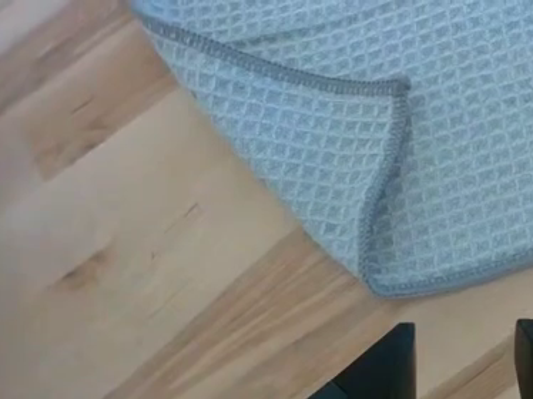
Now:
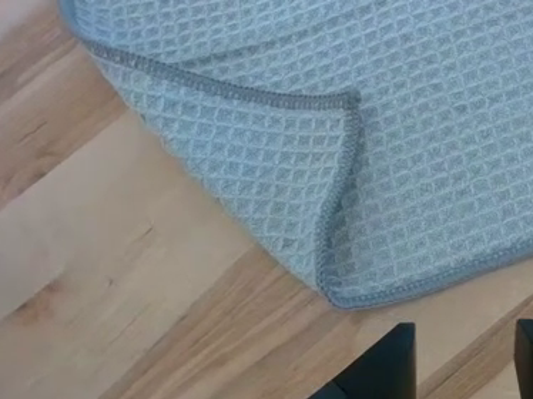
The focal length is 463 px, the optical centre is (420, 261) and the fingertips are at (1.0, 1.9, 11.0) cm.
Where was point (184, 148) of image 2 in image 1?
[233, 128]
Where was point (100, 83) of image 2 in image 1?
[153, 59]
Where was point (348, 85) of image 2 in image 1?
[397, 72]
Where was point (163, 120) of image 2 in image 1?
[213, 99]
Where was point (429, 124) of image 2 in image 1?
[477, 116]
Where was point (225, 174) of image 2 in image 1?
[272, 156]
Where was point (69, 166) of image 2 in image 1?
[119, 139]
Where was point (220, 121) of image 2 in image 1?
[269, 103]
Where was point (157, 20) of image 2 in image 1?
out of view
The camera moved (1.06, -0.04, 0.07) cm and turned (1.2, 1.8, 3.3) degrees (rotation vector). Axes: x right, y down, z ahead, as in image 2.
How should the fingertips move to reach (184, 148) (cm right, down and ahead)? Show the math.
Same point in image 1: (233, 128)
Lens distortion: small
Corrected for the turn = (233, 128) rotated by (-1.2, -1.8, -3.3) degrees = (210, 148)
Shift in x = 210 - 184 = 26 px
Pixels from centre = 210 - 420 = -210 px
Depth = (focal length * move right - pixels from centre * move ahead) / shift = (463 * 1.06 - (-210) * 0.07) / 26 = (490.78 - (-14.7)) / 26 = 505.48 / 26 = 19.4 cm
Right of the camera = (x - centre x) * depth / focal length = (184 - 420) * 19.4 / 463 = -9.9 cm
Down from the camera = (y - centre y) * depth / focal length = (148 - 261) * 19.4 / 463 = -4.7 cm
From the fingertips = (right, down, depth) - fingertips = (-9.9, -4.7, 19.4) - (1.0, 1.9, 11.0) = (-10.9, -6.6, 8.4) cm
Is that point where the fingertips would close? no
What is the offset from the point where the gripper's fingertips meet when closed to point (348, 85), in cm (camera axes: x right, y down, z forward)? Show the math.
Same point in image 1: (397, 72)
Lens distortion: small
Corrected for the turn = (397, 72) rotated by (-1.2, -1.8, -3.3) degrees = (372, 85)
Shift in x = 372 - 348 = 24 px
Pixels from centre = 372 - 420 = -48 px
Depth = (focal length * move right - pixels from centre * move ahead) / shift = (463 * 1.06 - (-48) * 0.07) / 24 = (490.78 - (-3.36)) / 24 = 494.14 / 24 = 20.6 cm
Right of the camera = (x - centre x) * depth / focal length = (348 - 420) * 20.6 / 463 = -3.2 cm
Down from the camera = (y - centre y) * depth / focal length = (85 - 261) * 20.6 / 463 = -7.8 cm
From the fingertips = (right, down, depth) - fingertips = (-3.2, -7.8, 20.6) - (1.0, 1.9, 11.0) = (-4.2, -9.7, 9.6) cm
Is that point where the fingertips would close? no
